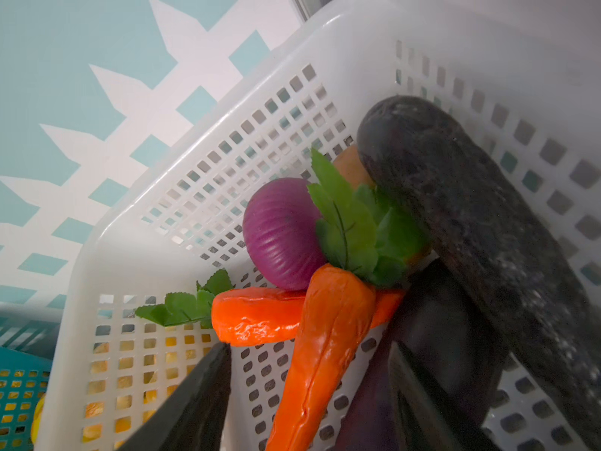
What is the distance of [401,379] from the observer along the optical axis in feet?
0.274

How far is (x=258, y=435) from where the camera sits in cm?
18.0

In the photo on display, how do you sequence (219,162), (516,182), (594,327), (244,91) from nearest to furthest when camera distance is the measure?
(594,327), (516,182), (244,91), (219,162)

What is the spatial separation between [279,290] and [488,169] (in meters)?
0.137

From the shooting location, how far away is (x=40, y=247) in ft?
0.880

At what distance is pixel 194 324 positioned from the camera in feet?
0.700

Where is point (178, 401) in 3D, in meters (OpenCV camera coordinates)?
(-0.032, 0.043, 0.069)

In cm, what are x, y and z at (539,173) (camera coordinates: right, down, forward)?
(8.5, -1.8, 8.6)

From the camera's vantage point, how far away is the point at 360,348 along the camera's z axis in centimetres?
16.5

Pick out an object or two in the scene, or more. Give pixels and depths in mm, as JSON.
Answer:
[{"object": "orange carrot", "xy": [329, 312], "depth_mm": 119}]

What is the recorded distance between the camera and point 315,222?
0.156 meters

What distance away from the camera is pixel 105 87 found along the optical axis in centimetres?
18.9

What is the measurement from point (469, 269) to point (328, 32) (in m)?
0.140

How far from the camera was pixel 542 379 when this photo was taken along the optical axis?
81 millimetres

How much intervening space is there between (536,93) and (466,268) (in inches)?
2.24

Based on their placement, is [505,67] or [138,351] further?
[138,351]

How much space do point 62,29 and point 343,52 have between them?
0.581ft

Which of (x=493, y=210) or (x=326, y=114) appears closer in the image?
(x=493, y=210)
